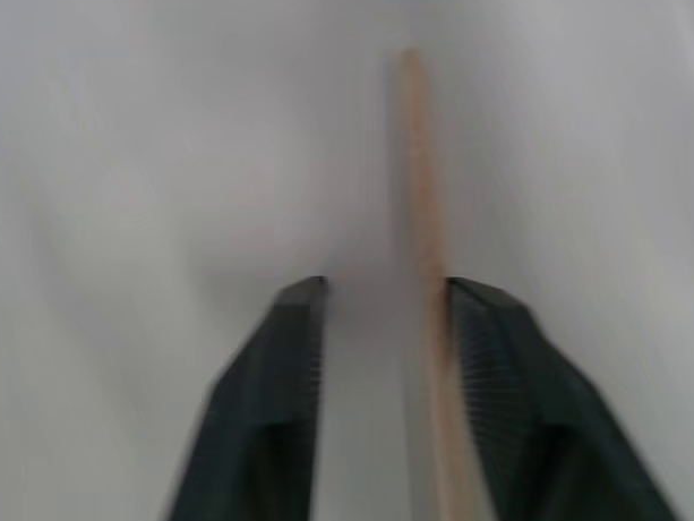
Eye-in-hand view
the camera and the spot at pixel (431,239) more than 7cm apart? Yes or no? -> Yes.
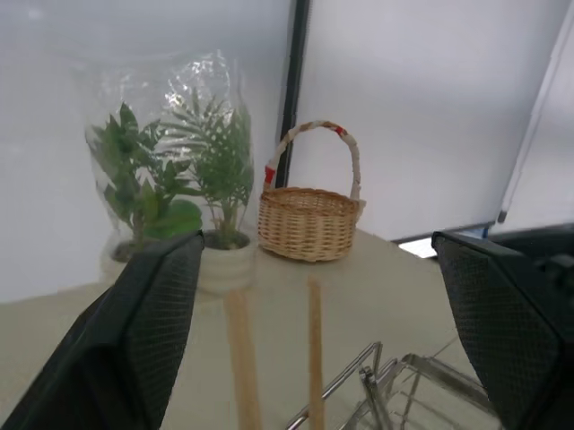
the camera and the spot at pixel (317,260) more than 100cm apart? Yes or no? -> No.
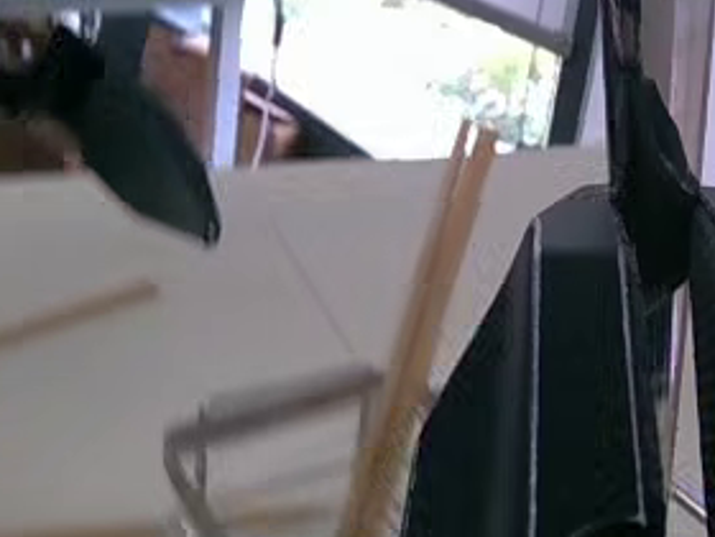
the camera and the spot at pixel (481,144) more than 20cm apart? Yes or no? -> Yes.
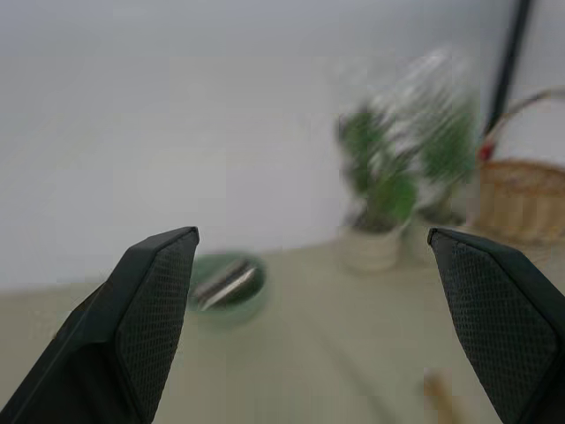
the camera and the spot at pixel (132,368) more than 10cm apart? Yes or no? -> No.
